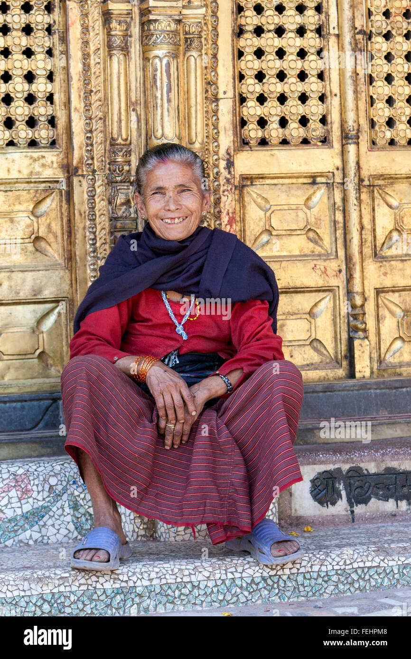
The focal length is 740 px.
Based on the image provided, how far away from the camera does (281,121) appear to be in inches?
152

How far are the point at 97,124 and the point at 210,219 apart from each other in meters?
0.70

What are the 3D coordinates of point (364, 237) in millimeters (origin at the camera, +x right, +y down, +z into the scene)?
(828, -477, 3873)

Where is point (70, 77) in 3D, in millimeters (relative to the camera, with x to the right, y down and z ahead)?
(-637, -1197, 3529)

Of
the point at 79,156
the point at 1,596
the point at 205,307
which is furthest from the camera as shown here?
the point at 79,156

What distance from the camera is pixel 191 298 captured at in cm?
300

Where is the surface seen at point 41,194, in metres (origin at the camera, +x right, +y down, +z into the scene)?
(-0.79, -0.66, 3.60)

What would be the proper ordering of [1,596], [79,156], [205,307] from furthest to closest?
[79,156]
[205,307]
[1,596]

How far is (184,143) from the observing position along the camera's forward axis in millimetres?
3561

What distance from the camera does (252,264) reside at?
2973 mm

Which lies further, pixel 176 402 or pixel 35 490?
pixel 35 490

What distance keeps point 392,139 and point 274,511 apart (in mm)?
2082

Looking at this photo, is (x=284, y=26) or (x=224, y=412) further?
(x=284, y=26)

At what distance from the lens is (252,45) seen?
3.76 m

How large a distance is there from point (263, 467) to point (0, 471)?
123 centimetres

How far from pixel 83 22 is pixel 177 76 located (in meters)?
0.52

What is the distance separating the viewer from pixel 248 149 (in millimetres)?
3756

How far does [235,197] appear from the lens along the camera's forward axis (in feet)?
12.2

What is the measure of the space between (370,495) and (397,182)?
163cm

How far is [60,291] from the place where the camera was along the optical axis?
3.61 metres

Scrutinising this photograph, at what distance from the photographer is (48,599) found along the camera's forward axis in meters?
2.51

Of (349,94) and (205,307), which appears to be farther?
(349,94)

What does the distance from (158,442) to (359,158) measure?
2.00m
